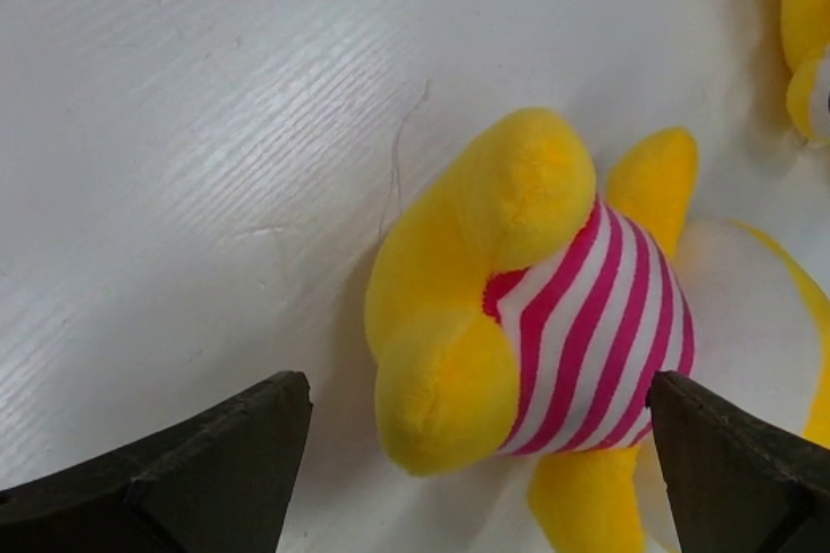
With respect to the gripper tips, the lateral displacement of the pink-striped shirt at (x=596, y=319) is 3.0cm to the right.
The forward distance from the fingertips along the tool axis to the pink-striped shirt at (x=596, y=319) is 1.9cm.
